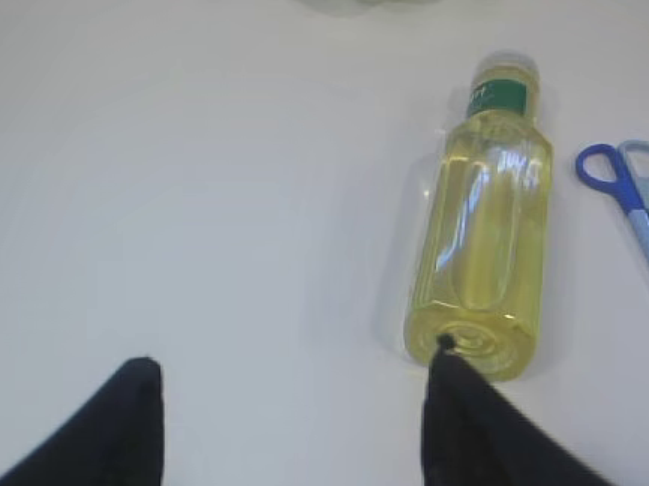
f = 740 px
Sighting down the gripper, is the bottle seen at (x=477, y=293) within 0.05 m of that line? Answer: No
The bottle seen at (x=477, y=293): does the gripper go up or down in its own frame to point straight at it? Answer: Down
